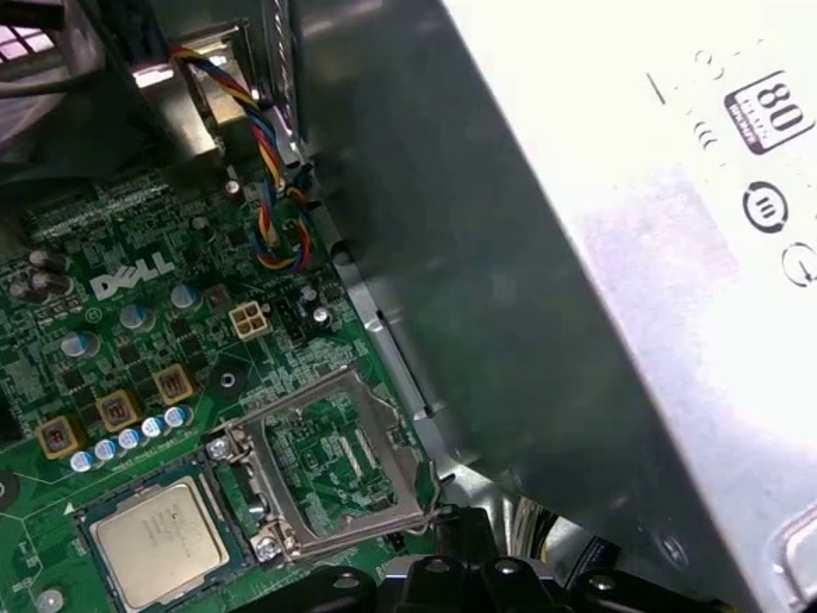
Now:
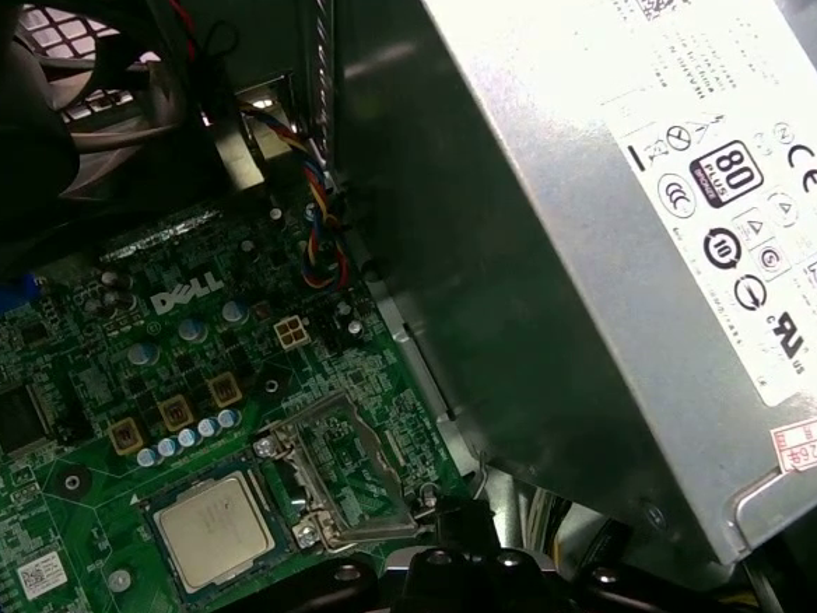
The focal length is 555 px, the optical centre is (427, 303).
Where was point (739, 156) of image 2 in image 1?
[784, 90]
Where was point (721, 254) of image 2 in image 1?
[764, 214]
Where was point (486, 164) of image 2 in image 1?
[460, 98]
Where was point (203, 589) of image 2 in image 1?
[147, 610]
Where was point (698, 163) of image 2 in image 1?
[734, 97]
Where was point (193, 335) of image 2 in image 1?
[137, 322]
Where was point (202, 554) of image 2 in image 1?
[145, 571]
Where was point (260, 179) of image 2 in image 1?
[212, 146]
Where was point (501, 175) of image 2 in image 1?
[479, 110]
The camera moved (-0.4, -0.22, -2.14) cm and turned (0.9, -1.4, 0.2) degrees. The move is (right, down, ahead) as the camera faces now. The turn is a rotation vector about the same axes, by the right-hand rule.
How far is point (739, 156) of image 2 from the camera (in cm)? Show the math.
Same point in image 1: (784, 90)
Lens distortion: small
Corrected for the turn = (784, 90) rotated by (-0.9, 1.4, -0.2) degrees = (801, 95)
Parallax in x = 801 - 739 = 62 px
Pixels from centre = 801 - 427 = 374 px
Depth = (focal length × move right - pixels from centre × move ahead) / parallax = (555 × (-0.4) - 374 × (-2.14)) / 62 = (-222 - (-800.36)) / 62 = 578.36 / 62 = 9.3 cm
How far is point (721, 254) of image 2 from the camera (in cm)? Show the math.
Same point in image 1: (764, 214)
Lens distortion: small
Corrected for the turn = (764, 214) rotated by (-0.9, 1.4, -0.2) degrees = (782, 220)
Parallax in x = 782 - 721 = 61 px
Pixels from centre = 782 - 427 = 355 px
Depth = (focal length × move right - pixels from centre × move ahead) / parallax = (555 × (-0.4) - 355 × (-2.14)) / 61 = (-222 - (-759.7)) / 61 = 537.7 / 61 = 8.8 cm
